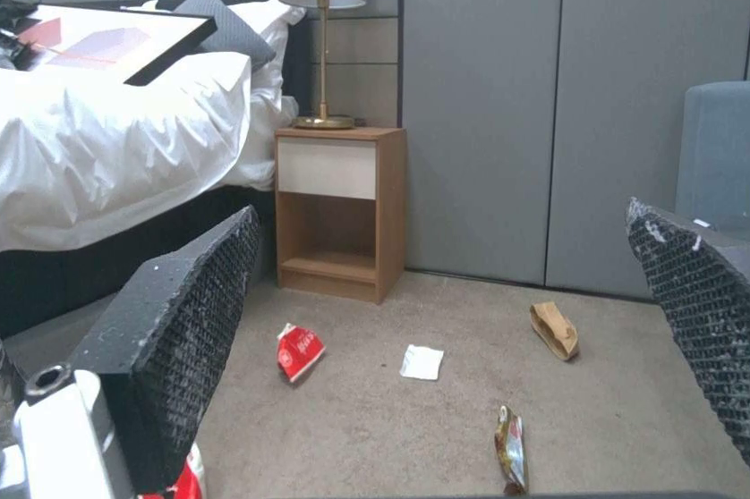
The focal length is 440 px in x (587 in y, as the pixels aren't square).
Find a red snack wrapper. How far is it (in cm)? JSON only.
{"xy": [299, 348], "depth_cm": 100.2}
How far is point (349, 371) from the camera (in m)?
0.978
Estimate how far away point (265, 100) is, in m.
1.306
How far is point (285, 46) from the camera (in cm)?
148.2
